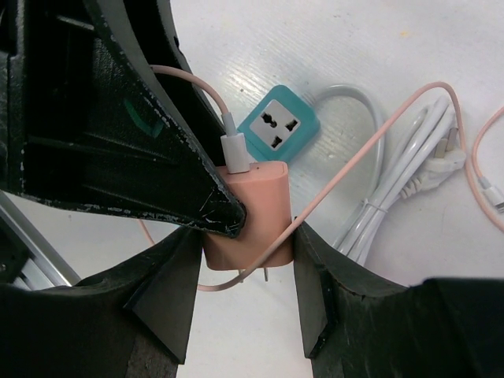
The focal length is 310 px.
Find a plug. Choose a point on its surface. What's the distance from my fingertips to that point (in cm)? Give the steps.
Where the fingertips would meet: at (247, 225), depth ≈ 14.9 cm
Plug: at (282, 124), depth ≈ 26.4 cm
Ahead = object depth − fingertip depth = 26.4 − 14.9 = 11.5 cm
Right of the fingertips ≈ 2.6 cm
Down from the fingertips ≈ -7.2 cm
Straight-line distance = √(ahead² + right² + down²) = √(11.5² + 2.6² + (-7.2)²) = 13.8 cm
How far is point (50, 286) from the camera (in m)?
0.37
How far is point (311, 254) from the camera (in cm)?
9.6
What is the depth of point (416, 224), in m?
0.26
